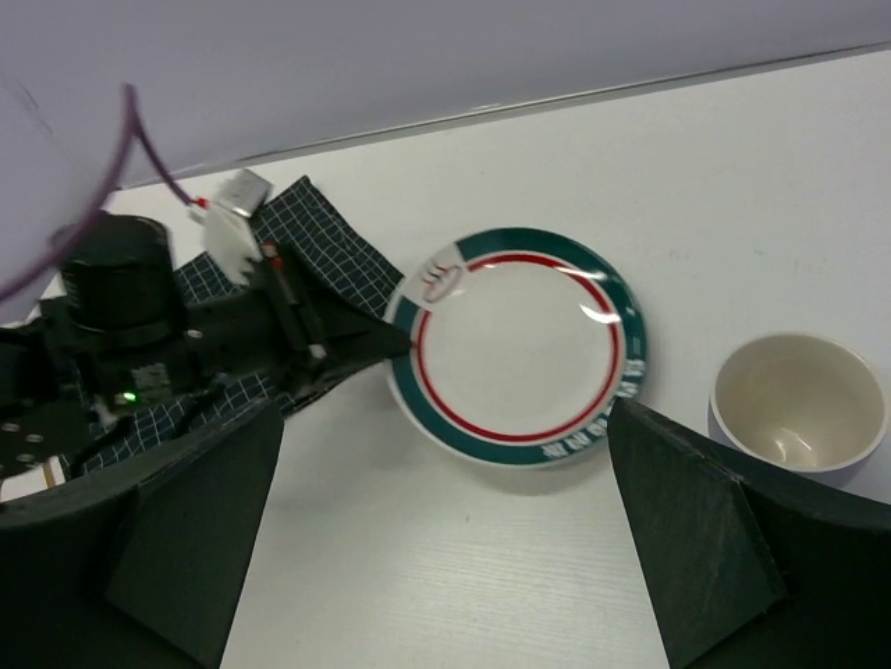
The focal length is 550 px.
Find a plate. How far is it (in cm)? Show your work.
Position in the image: (517, 344)
Edge pixels: (412, 347), (648, 347)
Size in pixels = 648 - 412 = 236 px
Real size ≈ 17.7 cm
Distance = focal length · real size / size in pixels = 550 · 17.7 / 236 = 41.2 cm
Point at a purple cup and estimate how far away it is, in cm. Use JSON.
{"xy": [795, 404], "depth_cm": 33.2}
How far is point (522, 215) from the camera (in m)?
0.56
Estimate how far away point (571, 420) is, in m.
0.39
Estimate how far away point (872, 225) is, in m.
0.42
